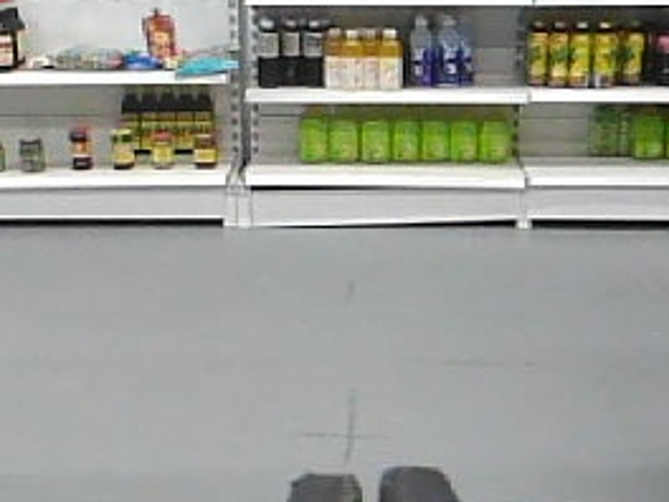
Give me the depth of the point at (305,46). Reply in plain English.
Looks like 3.95 m.
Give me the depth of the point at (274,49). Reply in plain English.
Looks like 3.95 m.
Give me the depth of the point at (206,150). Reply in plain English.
Looks like 4.02 m.
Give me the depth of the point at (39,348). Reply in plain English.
Looks like 2.94 m.
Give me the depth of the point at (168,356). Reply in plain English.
Looks like 2.88 m.
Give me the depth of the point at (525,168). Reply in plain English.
Looks like 4.00 m.
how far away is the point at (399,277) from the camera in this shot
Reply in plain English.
Maybe 3.43 m.
